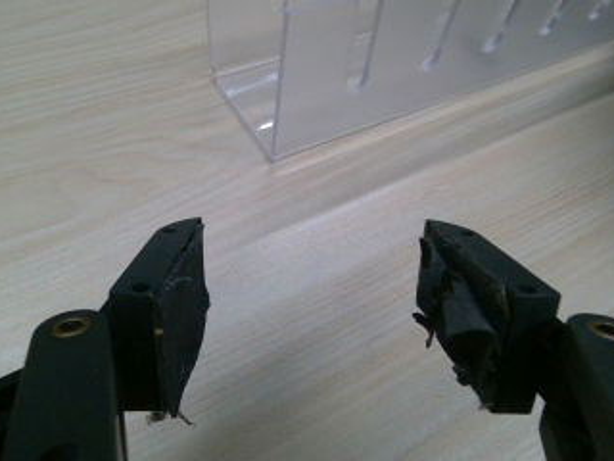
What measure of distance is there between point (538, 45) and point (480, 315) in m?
0.210

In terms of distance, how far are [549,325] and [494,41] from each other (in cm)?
17.7

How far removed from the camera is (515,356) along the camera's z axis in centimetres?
7.3

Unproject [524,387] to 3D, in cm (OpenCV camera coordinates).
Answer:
(3.8, 2.7, 7.5)

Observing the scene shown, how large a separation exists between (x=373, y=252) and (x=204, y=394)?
8.3 cm

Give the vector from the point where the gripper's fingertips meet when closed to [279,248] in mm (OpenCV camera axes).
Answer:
(-13, 0, 50)

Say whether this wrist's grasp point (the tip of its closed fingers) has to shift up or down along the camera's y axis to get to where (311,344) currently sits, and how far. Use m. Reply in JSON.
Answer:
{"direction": "down", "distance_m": 0.032}

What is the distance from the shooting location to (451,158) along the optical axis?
0.669 feet

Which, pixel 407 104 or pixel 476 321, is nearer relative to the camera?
pixel 476 321

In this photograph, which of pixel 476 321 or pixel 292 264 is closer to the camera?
pixel 476 321

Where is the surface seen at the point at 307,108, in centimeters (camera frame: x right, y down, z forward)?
(0.0, -5.1, 17.3)

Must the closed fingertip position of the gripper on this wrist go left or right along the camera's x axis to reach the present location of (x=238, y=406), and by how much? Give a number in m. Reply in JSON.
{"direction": "left", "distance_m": 0.023}

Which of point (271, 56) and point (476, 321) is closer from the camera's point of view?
point (476, 321)

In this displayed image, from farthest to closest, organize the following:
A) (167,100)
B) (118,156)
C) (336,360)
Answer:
(167,100) > (118,156) > (336,360)

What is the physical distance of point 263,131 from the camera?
19.8 cm

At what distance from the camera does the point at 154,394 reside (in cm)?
7.0

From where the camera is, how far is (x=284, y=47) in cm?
14.3

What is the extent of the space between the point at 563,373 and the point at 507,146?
0.168 meters

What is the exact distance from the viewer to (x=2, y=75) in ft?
0.650

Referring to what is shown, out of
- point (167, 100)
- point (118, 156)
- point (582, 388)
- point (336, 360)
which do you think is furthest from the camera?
point (167, 100)

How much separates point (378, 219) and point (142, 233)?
0.316ft

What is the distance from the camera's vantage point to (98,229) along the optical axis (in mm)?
158

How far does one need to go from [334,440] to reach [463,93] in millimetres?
189

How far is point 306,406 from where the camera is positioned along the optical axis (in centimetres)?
13.3

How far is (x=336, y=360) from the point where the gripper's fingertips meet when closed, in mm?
47

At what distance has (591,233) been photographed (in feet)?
0.619

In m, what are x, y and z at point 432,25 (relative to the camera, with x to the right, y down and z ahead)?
(0.051, -0.084, 0.174)
